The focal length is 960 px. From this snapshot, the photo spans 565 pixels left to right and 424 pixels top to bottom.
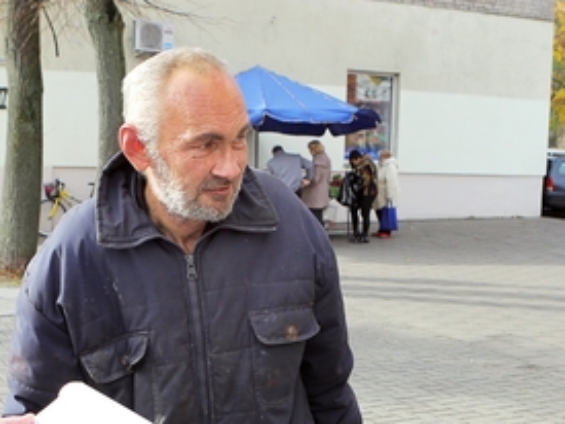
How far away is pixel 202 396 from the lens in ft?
7.47

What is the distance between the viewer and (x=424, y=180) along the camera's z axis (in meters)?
22.1

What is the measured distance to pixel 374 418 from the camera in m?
6.80

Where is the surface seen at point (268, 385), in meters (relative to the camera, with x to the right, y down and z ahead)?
(-0.04, 0.43, 2.35)

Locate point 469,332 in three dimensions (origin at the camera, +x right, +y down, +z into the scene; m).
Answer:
(1.94, 1.26, 10.21)

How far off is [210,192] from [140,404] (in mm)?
547

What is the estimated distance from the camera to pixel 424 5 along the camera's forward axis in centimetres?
2170

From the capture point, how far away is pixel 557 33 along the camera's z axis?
37609 mm

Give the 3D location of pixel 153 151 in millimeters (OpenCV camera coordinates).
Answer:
(-336, -156, 2471)

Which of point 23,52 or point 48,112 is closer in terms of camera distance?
point 23,52

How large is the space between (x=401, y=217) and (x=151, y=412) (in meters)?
19.9

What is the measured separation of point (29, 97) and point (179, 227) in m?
10.5

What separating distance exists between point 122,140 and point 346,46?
18.6 m

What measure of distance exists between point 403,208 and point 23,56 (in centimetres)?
1159

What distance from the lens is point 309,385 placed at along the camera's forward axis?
2.68 metres

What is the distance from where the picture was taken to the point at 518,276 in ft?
48.0

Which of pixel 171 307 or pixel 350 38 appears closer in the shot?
pixel 171 307

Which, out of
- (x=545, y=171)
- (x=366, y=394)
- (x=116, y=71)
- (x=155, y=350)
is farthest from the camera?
(x=545, y=171)

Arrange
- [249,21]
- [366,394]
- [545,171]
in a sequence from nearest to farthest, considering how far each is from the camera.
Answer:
[366,394] < [249,21] < [545,171]

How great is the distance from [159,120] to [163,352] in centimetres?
61

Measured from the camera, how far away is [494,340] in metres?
9.82

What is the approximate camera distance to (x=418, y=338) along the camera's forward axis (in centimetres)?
975
